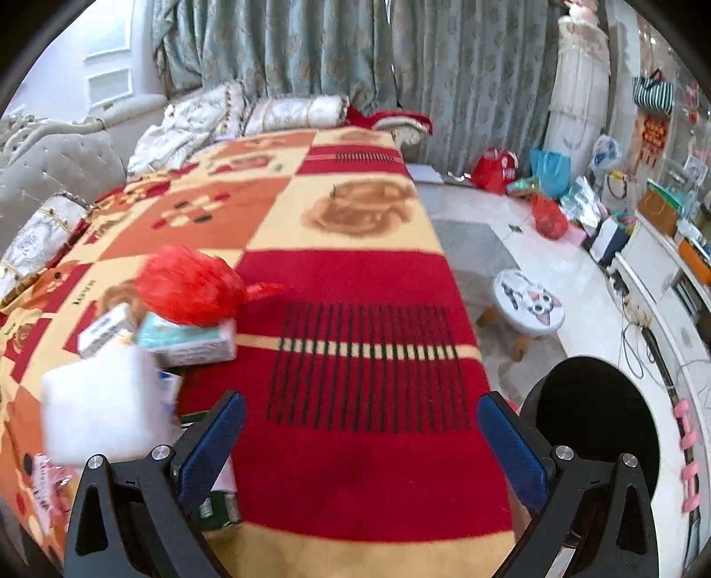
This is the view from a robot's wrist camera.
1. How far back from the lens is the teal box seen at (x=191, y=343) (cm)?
16.4 centimetres
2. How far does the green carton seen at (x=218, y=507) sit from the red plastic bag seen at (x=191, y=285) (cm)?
12.9 centimetres
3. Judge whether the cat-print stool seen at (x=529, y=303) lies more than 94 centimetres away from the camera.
no
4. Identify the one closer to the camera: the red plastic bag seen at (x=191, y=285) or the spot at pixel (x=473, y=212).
the red plastic bag seen at (x=191, y=285)
